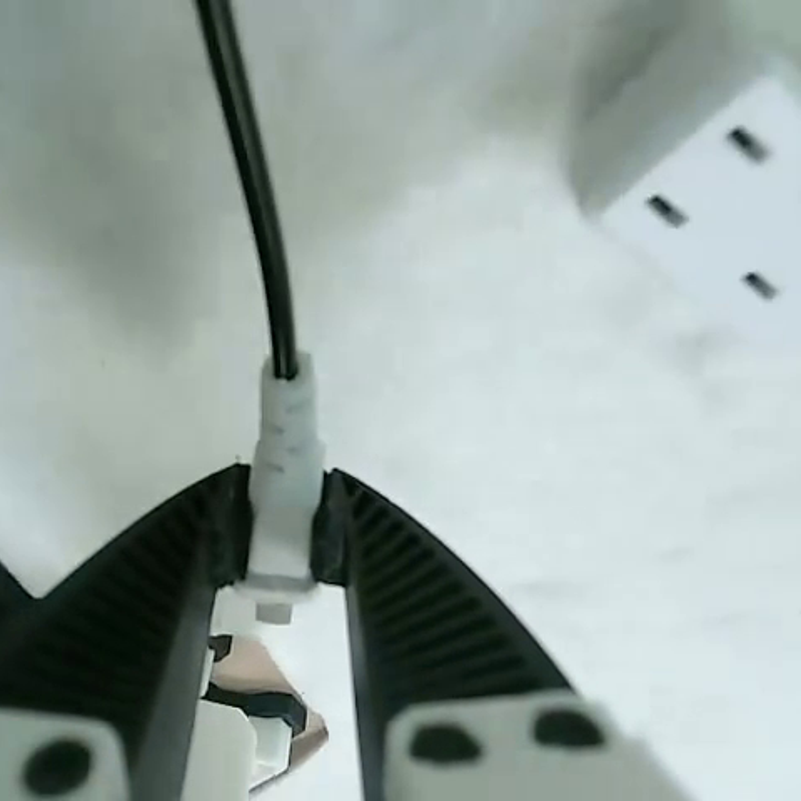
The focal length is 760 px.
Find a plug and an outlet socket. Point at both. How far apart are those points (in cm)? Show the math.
Plug: at (287, 431), depth ~ 12.3 cm
Outlet socket: at (723, 154), depth ~ 10.3 cm
Difference in the image plane ~ 7.0 cm
Depth difference = 12.3 - 10.3 = 2.0 cm
Total distance = sqrt(difference in the image plane**2 + depth difference**2) = sqrt(7.0**2 + 2.0**2) = 7.3 cm
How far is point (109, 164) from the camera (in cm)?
13.9
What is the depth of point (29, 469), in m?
0.197
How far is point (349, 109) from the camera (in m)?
0.128
